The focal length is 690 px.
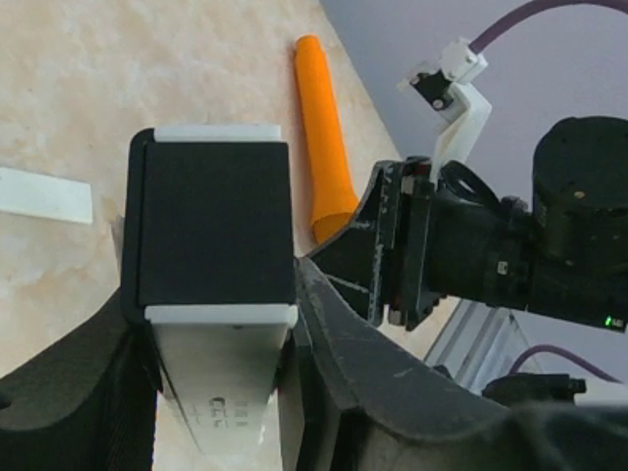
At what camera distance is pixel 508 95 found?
0.80 meters

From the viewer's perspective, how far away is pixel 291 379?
11.5cm

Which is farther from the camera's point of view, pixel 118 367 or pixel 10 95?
pixel 10 95

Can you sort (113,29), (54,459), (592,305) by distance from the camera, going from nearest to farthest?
1. (54,459)
2. (592,305)
3. (113,29)

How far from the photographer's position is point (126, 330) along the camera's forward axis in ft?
0.33

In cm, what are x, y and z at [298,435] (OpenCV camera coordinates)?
(-0.3, 3.1, 10.9)

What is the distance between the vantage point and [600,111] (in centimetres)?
76.8

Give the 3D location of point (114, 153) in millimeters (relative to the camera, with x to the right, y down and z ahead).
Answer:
(-142, -59, 472)

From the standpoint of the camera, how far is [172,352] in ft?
0.34

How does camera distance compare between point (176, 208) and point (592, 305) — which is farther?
point (592, 305)

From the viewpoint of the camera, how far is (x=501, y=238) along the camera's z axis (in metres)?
0.40

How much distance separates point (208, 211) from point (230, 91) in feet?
1.72

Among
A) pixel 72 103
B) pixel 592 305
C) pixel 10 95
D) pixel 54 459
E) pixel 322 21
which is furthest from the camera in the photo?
pixel 322 21

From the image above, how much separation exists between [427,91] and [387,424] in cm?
35.6

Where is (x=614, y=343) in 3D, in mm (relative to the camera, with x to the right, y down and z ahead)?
(351, 125, 870)

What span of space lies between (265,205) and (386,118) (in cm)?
78.4

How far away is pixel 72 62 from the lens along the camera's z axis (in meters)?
0.46

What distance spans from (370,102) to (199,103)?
295mm

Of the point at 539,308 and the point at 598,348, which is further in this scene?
the point at 598,348

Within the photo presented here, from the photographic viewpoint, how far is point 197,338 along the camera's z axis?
9.6 cm

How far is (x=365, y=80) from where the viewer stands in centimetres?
86.4

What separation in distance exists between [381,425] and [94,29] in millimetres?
489

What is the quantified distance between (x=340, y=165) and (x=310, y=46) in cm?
14.0
